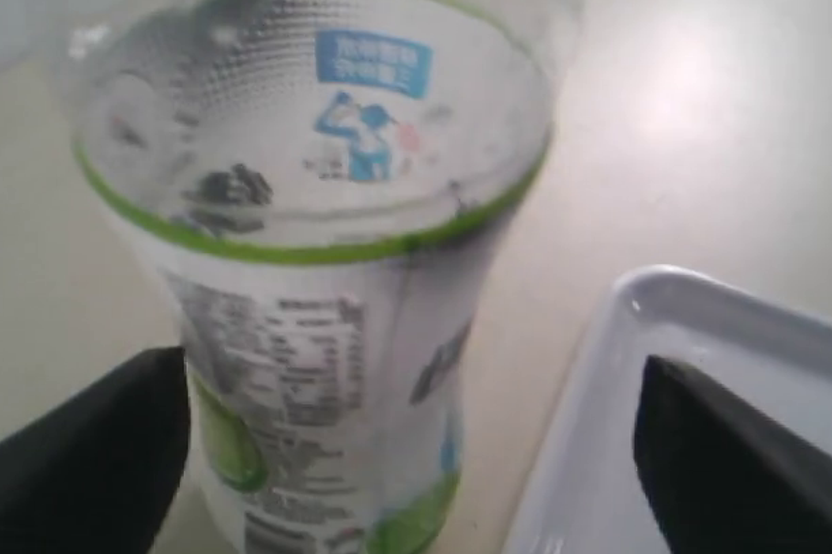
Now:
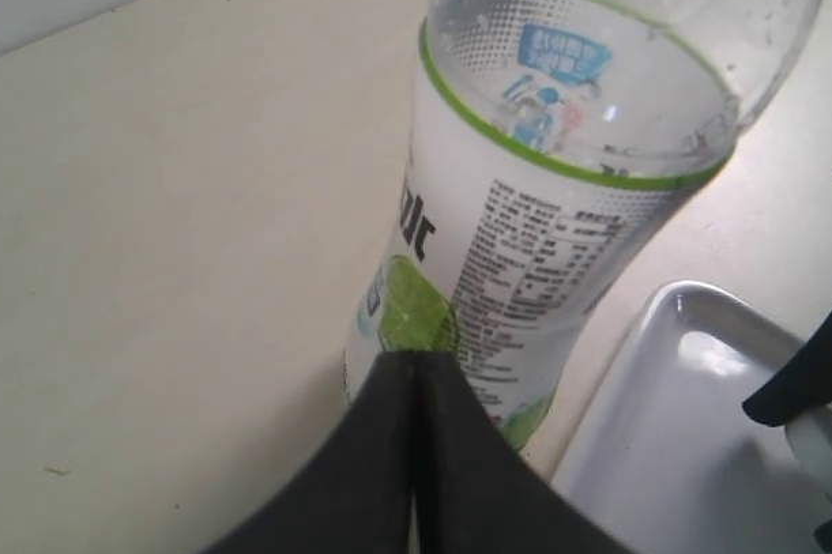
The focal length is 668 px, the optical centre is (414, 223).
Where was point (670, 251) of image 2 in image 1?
[612, 231]
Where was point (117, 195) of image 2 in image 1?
out of view
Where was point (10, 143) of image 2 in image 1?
out of view
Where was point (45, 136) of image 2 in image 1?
out of view
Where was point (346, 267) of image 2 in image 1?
hidden
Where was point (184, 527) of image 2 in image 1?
out of view
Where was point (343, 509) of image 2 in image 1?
on the gripper
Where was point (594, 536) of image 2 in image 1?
on the gripper
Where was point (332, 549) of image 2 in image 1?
on the gripper
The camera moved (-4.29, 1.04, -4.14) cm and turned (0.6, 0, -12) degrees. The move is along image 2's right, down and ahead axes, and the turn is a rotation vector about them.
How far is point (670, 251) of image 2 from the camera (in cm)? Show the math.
Match in image 1: (612, 231)
Lens distortion: small
With the camera's turn undone = (612, 231) rotated by (-0.6, 0, 12) degrees = (605, 279)
Parallax in x = 605 - 670 = -65 px
Pixels from centre = 605 - 414 = 191 px
Depth = (focal length * move right - pixels from centre * move ahead) / parallax = (668 * (-4.29) - 191 * (-4.14)) / (-65) = (-2865.72 - (-790.74)) / (-65) = -2074.98 / (-65) = 31.9 cm
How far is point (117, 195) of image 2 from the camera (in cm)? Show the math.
Match in image 1: out of view, so can't triangulate
Estimated depth: about 27.4 cm
